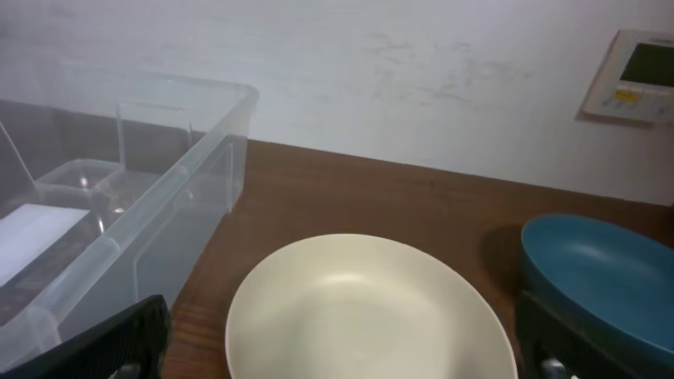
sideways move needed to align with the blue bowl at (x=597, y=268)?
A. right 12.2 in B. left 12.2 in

A

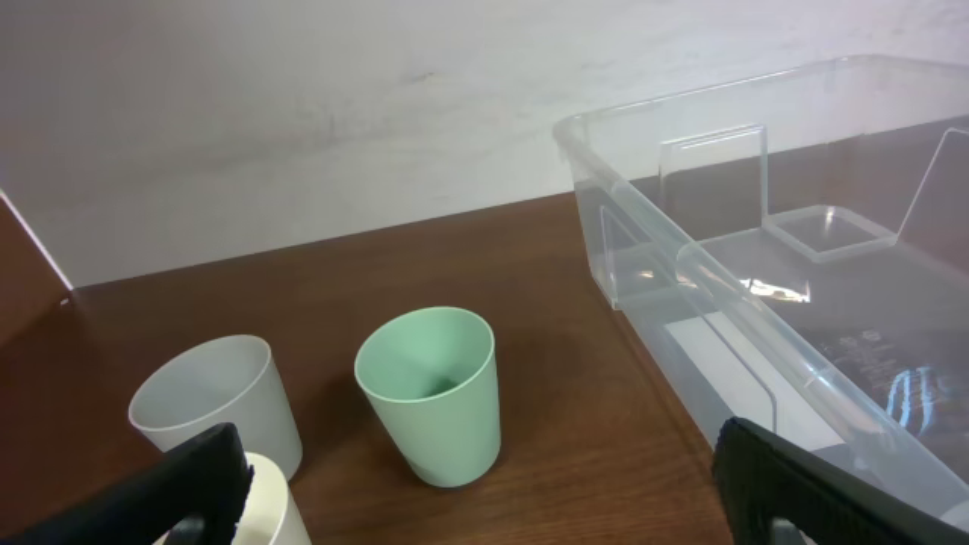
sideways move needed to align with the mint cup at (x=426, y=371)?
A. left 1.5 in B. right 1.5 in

A

